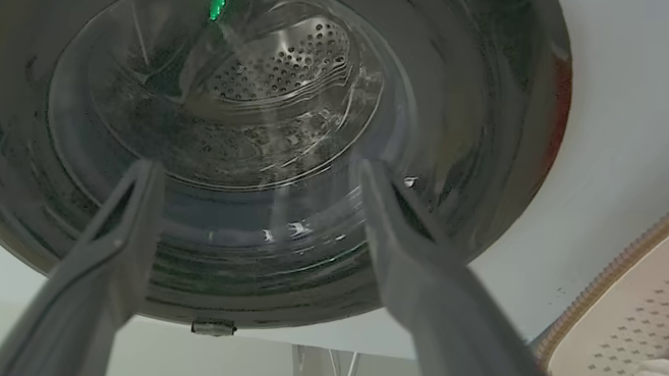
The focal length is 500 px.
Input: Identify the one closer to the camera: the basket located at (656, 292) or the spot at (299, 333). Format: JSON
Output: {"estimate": "basket located at (656, 292)"}
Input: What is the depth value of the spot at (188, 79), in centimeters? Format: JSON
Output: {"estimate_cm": 42.5}
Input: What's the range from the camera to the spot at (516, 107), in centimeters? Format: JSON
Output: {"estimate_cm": 39.4}
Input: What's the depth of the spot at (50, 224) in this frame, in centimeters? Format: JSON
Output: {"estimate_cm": 42.9}
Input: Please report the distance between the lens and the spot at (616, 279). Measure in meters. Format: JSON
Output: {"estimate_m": 0.481}
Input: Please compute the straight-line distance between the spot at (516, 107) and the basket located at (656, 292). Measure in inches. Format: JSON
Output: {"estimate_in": 9.2}
